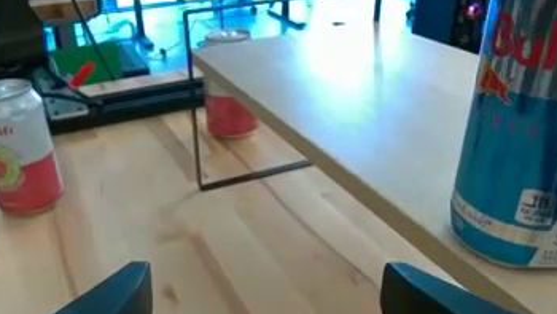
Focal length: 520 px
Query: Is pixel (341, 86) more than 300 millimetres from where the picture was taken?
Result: Yes
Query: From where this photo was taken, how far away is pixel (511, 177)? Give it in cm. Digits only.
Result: 17.7
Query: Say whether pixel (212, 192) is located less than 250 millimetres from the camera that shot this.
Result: No
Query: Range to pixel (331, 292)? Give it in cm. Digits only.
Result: 39.6
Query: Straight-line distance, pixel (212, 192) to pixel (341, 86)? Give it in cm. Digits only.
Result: 20.9
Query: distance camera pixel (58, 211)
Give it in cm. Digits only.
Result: 49.8
